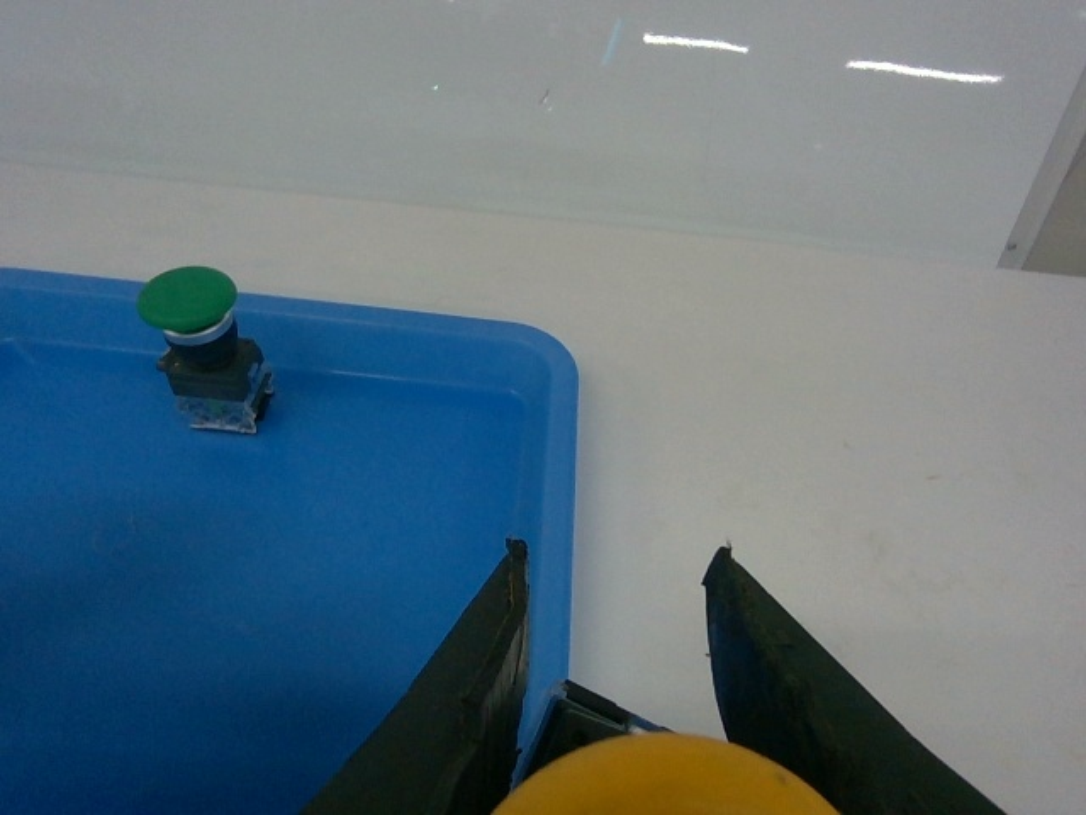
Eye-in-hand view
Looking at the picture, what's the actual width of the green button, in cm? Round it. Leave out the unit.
4

